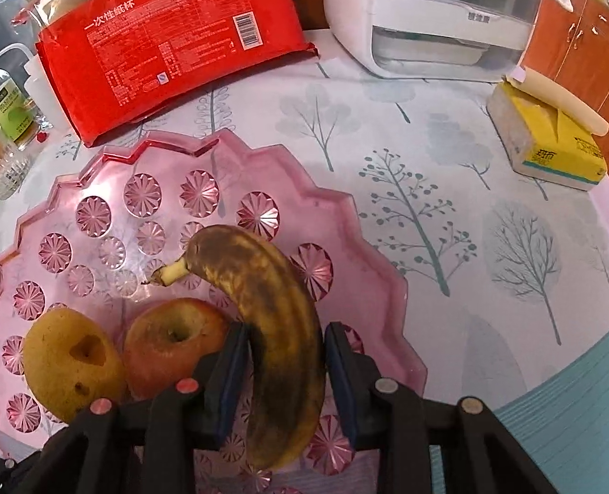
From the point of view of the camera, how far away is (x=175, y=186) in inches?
6.69

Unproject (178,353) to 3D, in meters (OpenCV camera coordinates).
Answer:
(-0.053, 0.046, 0.111)

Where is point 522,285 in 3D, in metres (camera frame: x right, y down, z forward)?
(0.167, 0.028, 0.178)

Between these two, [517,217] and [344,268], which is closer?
[344,268]

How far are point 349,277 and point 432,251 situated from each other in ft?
0.318

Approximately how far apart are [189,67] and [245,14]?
8.2 cm

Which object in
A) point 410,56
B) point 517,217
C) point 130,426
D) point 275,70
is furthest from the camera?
point 275,70

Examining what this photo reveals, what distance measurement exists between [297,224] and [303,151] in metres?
0.112

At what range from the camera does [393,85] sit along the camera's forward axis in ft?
0.913

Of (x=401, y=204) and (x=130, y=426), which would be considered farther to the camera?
(x=401, y=204)

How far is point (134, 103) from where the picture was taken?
23.4 centimetres

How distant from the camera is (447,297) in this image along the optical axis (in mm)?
177

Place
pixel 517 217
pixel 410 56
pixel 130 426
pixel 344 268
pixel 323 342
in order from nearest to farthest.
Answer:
pixel 130 426, pixel 323 342, pixel 344 268, pixel 517 217, pixel 410 56

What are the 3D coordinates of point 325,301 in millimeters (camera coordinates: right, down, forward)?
(10, 26, 135)

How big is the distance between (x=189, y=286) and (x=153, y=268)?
33mm

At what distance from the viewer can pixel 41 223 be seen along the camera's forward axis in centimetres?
14.6

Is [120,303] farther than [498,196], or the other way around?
[498,196]

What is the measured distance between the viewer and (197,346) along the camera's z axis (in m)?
0.114

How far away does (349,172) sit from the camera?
0.224m

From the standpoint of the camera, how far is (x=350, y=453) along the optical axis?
0.319ft

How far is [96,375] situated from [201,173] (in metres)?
0.130

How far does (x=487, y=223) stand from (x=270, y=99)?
23.2 cm

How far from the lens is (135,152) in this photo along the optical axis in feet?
0.516
